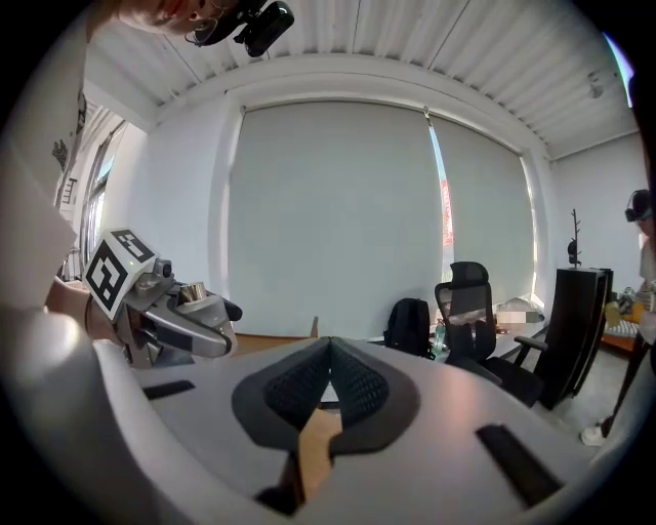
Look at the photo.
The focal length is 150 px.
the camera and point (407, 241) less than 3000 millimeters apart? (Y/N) Y
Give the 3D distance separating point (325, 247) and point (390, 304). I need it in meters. About 0.677 meters
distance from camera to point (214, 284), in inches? About 38.1 inches
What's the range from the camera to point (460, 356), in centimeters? About 70.6 centimeters
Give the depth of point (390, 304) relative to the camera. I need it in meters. About 1.170 meters
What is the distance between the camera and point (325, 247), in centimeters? About 113.4 centimeters
